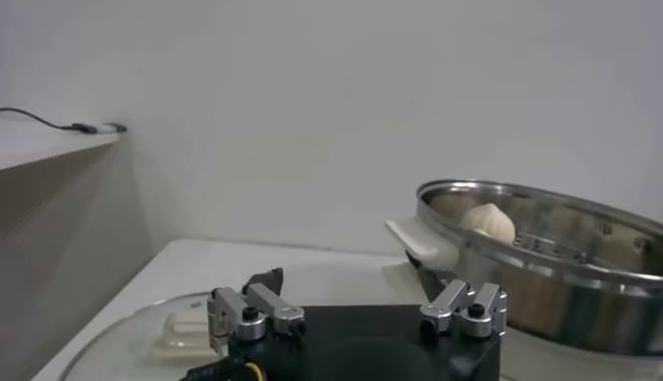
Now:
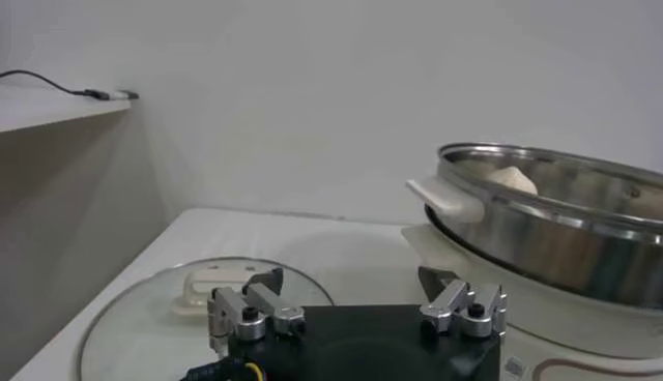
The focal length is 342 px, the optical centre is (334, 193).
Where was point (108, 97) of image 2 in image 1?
[95, 131]
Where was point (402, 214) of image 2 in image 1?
[385, 245]
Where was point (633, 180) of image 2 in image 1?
[605, 218]
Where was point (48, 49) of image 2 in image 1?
[37, 83]
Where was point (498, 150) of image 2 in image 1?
[476, 186]
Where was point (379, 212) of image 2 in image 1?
[365, 243]
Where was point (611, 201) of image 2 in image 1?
[585, 236]
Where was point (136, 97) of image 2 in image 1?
[124, 130]
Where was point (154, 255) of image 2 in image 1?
[137, 290]
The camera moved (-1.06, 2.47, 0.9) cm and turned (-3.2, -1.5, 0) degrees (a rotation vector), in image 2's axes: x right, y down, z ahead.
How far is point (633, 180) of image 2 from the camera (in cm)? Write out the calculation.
Match in image 1: (605, 218)
Lens distortion: small
Without the rotation = (605, 218) rotated by (3.2, 1.5, 0) degrees = (619, 199)
Shift in y = 199 - 180 = 19 px
Pixels from centre = 199 - 193 = 6 px
Depth = (focal length × move down - pixels from centre × move ahead) / shift = (342 × 2.47 - 6 × 0.9) / 19 = (844.74 - 5.4) / 19 = 839.34 / 19 = 44.2 cm
